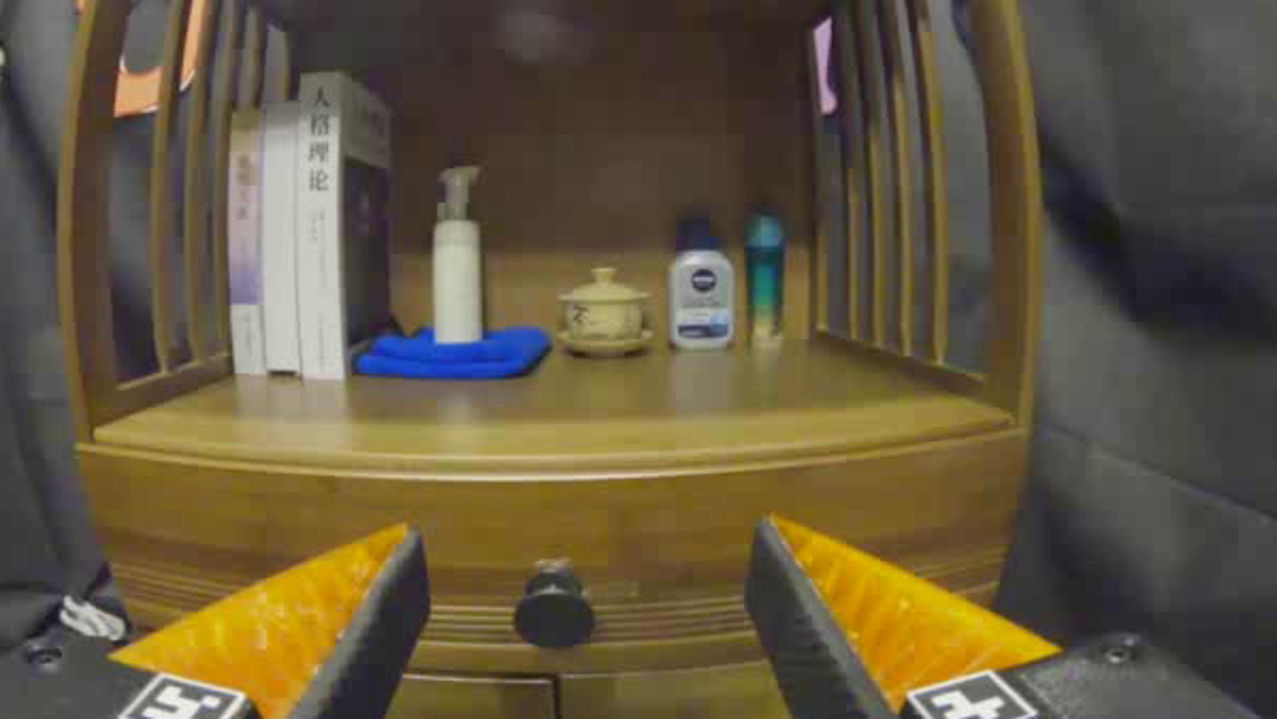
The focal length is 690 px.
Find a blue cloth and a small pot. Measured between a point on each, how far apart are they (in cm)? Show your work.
Blue cloth: at (397, 357), depth ~ 52.2 cm
Small pot: at (606, 310), depth ~ 60.1 cm
Offset across the image ~ 17.0 cm
Depth offset = 60.1 - 52.2 = 7.9 cm
Distance = sqrt(offset across the image**2 + depth offset**2) = sqrt(17.0**2 + 7.9**2) = 18.7 cm
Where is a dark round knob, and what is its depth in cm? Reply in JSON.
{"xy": [548, 609], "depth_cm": 27.9}
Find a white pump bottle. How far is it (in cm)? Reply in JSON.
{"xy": [455, 235], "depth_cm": 61.9}
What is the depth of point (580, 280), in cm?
67.3
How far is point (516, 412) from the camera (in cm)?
41.3
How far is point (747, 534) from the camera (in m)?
0.32
